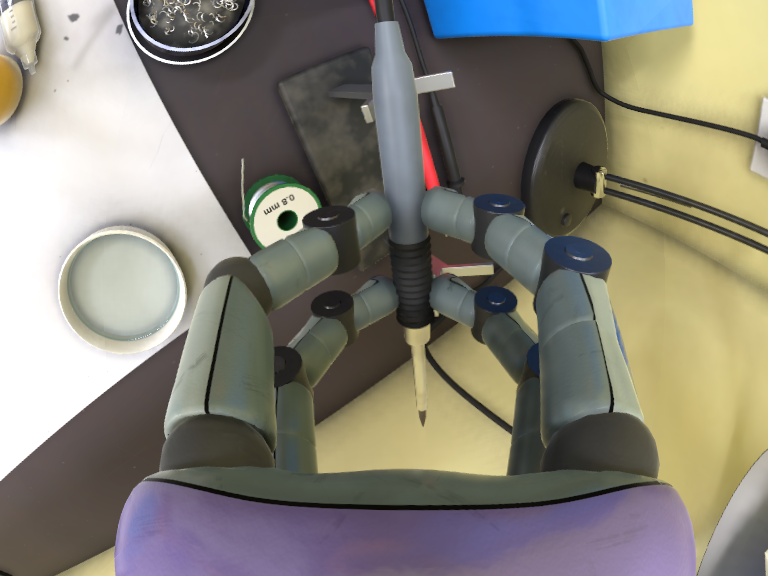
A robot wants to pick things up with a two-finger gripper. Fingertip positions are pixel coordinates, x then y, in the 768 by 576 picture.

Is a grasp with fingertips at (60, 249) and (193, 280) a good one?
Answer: Yes

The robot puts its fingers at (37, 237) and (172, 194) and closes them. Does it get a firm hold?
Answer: No

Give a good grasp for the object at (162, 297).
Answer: [[58, 270], [189, 295]]

